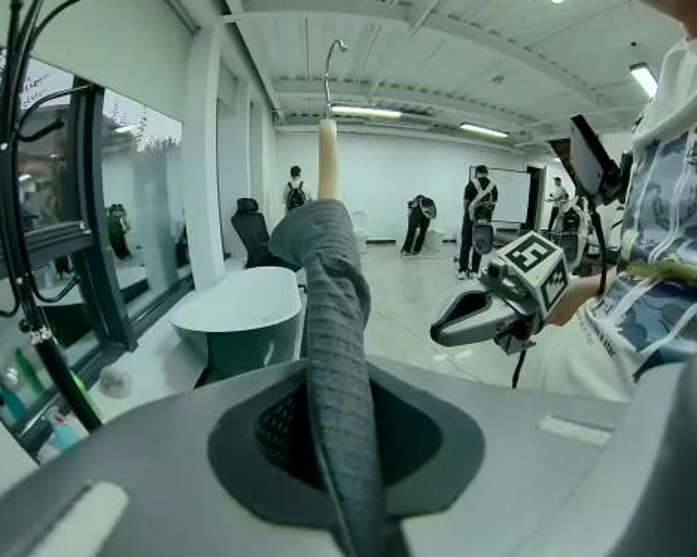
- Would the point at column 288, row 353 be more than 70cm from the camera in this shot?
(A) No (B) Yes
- B
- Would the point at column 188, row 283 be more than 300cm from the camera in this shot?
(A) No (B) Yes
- A
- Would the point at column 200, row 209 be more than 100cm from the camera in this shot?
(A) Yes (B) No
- A
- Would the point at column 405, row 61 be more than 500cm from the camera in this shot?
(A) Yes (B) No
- B
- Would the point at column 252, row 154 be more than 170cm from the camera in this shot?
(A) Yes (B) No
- A
